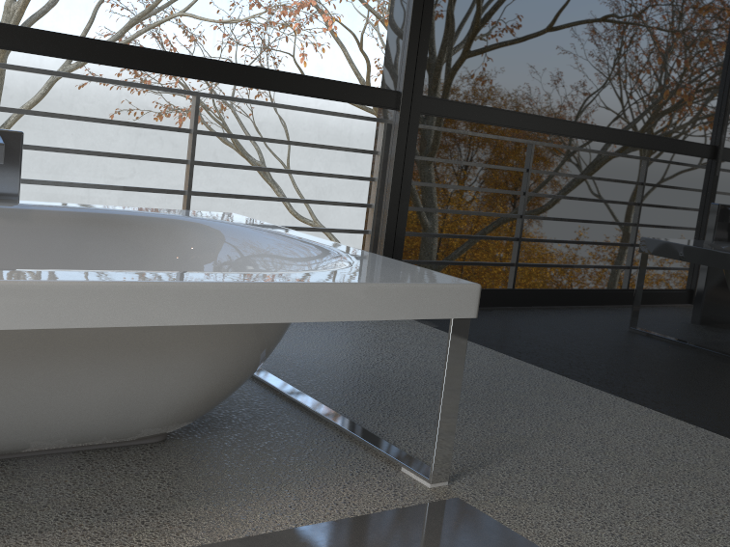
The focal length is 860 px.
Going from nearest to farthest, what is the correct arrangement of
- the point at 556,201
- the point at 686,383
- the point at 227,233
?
the point at 227,233 → the point at 686,383 → the point at 556,201

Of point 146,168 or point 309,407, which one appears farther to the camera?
point 146,168

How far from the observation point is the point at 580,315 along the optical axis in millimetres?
3289

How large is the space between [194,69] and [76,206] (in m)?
1.08

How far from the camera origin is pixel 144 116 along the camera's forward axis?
5046mm

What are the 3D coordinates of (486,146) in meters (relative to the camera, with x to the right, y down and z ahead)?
(0.53, -0.56, 3.73)

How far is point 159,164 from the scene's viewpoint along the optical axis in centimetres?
518

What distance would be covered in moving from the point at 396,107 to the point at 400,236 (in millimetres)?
631

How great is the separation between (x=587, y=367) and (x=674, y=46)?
3.97 feet

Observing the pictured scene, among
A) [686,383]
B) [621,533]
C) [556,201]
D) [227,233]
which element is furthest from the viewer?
[556,201]

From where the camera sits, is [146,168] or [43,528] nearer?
[43,528]

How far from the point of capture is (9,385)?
173 centimetres

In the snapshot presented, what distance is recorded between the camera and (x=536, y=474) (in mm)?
2255

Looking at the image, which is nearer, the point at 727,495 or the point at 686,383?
the point at 727,495

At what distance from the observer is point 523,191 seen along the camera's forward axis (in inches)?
139

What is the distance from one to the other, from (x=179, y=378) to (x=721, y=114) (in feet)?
6.47

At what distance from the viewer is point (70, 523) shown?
1.69m

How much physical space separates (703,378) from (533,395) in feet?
1.87

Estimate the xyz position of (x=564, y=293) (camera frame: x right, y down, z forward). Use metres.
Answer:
(0.78, 0.08, 3.36)

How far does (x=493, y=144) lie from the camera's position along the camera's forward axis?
369cm

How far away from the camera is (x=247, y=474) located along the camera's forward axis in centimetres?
203

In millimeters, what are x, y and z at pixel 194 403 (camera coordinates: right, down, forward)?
(-405, 310, 2048)

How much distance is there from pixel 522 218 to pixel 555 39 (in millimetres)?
733
